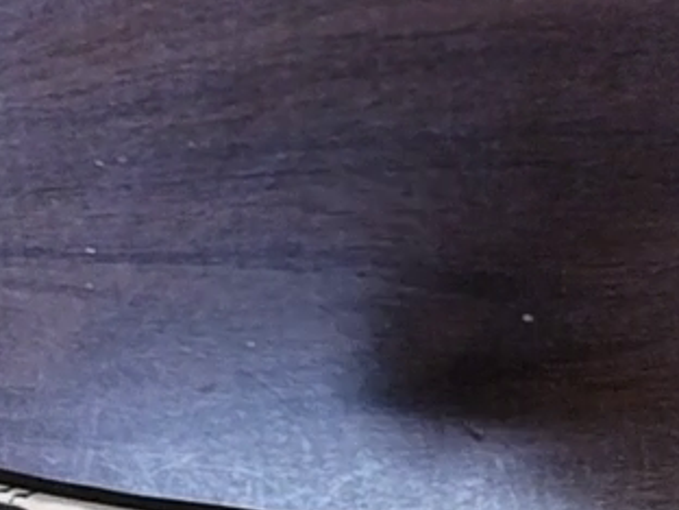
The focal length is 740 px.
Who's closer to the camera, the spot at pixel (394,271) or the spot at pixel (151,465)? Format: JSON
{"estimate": "spot at pixel (394,271)"}
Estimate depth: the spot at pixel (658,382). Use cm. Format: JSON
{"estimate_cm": 10.6}
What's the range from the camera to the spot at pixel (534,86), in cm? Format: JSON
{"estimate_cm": 10.3}
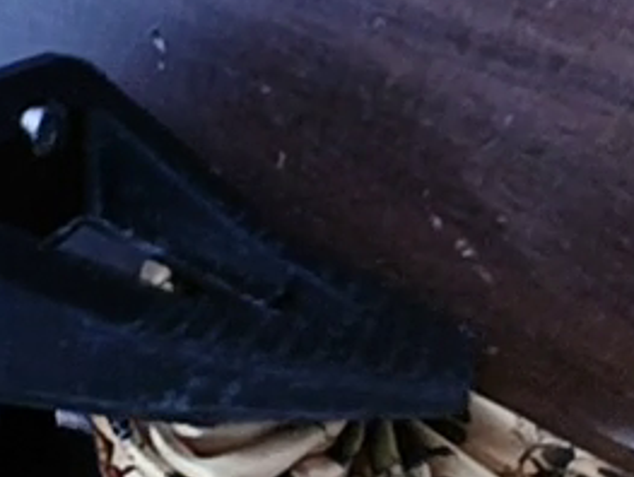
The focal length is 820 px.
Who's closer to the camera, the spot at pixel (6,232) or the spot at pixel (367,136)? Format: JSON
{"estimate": "spot at pixel (6,232)"}
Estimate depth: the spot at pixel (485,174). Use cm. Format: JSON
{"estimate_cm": 9.3}
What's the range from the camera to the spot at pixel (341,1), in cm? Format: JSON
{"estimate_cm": 10.1}
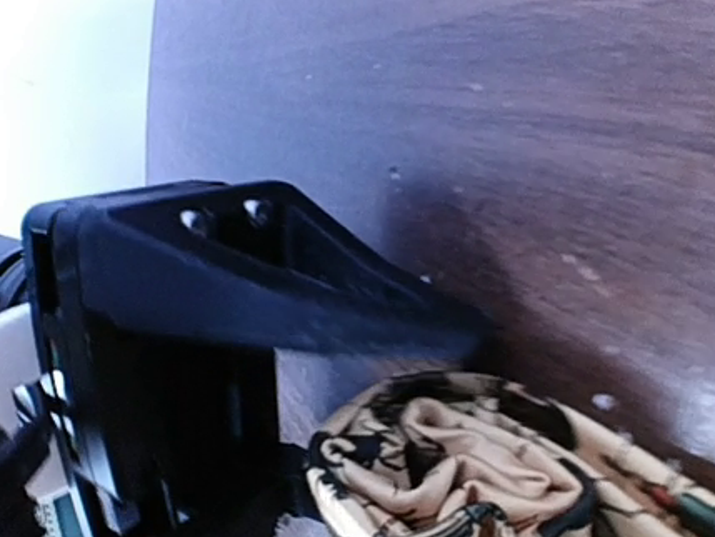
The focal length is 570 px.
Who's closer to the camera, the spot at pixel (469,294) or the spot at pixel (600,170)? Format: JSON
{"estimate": "spot at pixel (600,170)"}
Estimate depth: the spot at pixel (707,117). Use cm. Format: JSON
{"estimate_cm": 6.5}
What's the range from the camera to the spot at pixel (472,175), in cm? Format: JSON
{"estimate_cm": 11.2}
